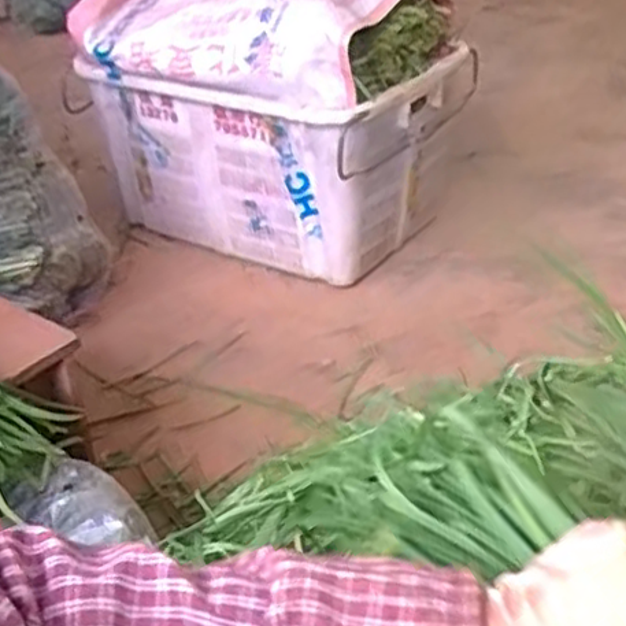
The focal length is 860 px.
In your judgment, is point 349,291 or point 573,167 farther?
point 573,167

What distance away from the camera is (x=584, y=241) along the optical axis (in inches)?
72.67

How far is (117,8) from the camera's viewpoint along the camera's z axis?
152.0 cm

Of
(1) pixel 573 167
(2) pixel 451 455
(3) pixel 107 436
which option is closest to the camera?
(2) pixel 451 455

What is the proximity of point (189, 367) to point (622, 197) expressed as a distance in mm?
1035

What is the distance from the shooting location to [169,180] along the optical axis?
5.463 ft

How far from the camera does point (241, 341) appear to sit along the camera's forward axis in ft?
4.843

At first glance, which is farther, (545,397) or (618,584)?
(545,397)

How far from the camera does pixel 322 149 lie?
4.604 ft

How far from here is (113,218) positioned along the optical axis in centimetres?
187.6

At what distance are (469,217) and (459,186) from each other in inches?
3.73

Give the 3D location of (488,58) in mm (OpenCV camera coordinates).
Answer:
(545, -789, 2733)

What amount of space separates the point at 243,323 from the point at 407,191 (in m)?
0.406

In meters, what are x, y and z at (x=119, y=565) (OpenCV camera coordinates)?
(-0.080, 0.104, 0.353)

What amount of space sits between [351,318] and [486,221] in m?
0.533

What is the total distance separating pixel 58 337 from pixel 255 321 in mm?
448

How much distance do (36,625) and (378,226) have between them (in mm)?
1312

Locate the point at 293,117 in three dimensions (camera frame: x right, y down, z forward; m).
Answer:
(-0.030, -0.311, 1.399)

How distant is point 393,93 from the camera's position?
143.4 centimetres

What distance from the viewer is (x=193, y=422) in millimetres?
1296

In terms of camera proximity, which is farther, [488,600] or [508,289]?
[508,289]

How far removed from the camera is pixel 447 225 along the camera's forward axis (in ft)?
6.018

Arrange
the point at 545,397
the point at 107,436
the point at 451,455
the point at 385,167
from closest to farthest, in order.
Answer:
1. the point at 451,455
2. the point at 545,397
3. the point at 107,436
4. the point at 385,167
